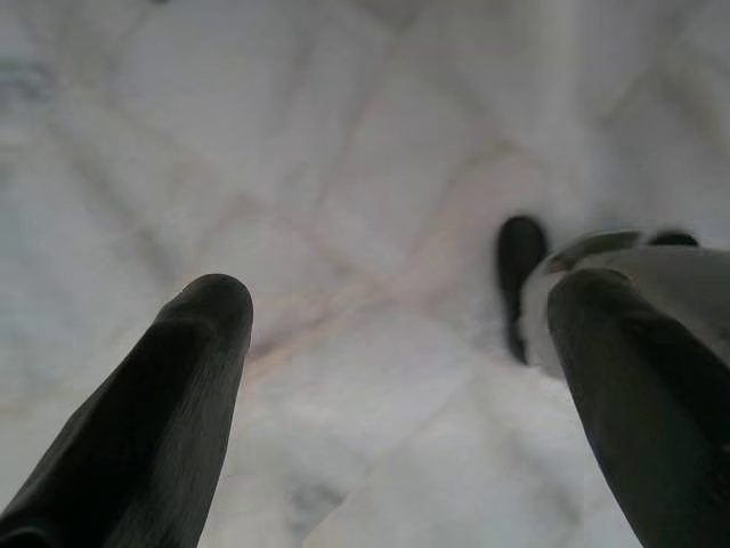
The distance from the camera to the pale floor at pixel (343, 137) is 60 centimetres.
Of the pair the spot at (545, 451) and the spot at (686, 348), the one farther out is the spot at (545, 451).
The z-distance from the camera to the spot at (538, 412) is 61 centimetres.
The spot at (270, 303) lies at roughly 63 centimetres from the camera.
